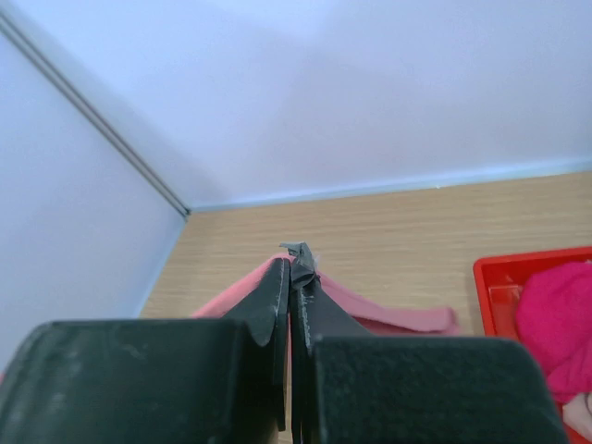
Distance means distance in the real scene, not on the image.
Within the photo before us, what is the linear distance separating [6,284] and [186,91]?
0.580 m

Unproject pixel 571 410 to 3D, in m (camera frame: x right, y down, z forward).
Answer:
(0.369, 0.254, 0.484)

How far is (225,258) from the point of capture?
3.239ft

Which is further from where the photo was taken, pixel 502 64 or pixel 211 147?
pixel 211 147

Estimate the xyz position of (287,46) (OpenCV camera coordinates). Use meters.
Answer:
(-0.020, -0.340, 0.701)

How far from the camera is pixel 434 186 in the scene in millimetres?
851

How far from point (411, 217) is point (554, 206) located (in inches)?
10.74

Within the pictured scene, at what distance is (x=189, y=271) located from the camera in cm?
101.5

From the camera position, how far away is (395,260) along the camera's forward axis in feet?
2.519

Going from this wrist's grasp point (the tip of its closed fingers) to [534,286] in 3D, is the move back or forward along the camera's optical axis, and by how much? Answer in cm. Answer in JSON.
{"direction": "forward", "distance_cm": 42.5}

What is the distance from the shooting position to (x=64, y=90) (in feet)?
2.952

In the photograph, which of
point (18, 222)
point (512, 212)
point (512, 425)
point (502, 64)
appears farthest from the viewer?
point (18, 222)

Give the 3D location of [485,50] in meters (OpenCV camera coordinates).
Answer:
(0.324, -0.296, 0.619)

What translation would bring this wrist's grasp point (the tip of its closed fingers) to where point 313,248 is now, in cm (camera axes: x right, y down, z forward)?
(4.1, 4.7, 73.4)

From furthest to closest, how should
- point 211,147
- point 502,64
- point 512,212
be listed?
point 211,147
point 512,212
point 502,64

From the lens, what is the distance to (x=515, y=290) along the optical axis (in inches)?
24.57

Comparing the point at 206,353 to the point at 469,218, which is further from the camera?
the point at 469,218

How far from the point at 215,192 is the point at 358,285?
0.580 m

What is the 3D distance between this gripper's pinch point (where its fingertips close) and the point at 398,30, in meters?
0.619

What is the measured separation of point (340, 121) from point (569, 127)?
0.446 metres

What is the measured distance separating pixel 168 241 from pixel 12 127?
0.515 metres

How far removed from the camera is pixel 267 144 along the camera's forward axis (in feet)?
3.005

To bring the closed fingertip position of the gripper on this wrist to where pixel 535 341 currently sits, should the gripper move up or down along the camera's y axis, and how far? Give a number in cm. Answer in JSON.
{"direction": "down", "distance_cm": 16.4}

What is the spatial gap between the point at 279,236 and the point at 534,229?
1.862 feet

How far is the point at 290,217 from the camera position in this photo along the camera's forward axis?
3.224ft

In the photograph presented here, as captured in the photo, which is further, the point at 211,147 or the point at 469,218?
the point at 211,147

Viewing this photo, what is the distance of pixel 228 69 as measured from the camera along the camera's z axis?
30.37 inches
